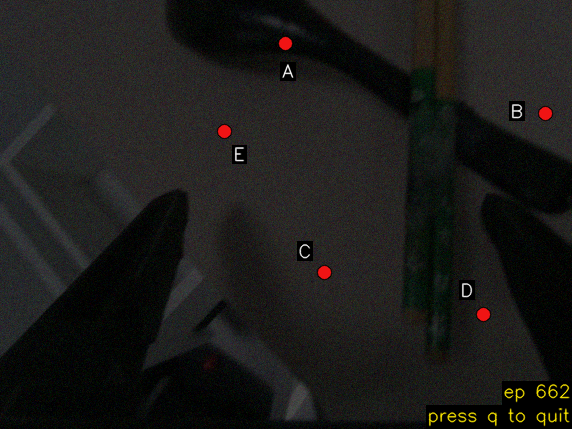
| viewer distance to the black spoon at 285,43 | 15.4 cm |
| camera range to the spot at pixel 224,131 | 18.7 cm |
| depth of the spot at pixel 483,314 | 14.9 cm |
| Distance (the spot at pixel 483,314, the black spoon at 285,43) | 13.2 cm |
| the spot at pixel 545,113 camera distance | 15.7 cm |
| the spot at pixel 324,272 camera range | 16.7 cm |
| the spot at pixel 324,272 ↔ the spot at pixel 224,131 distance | 8.1 cm |
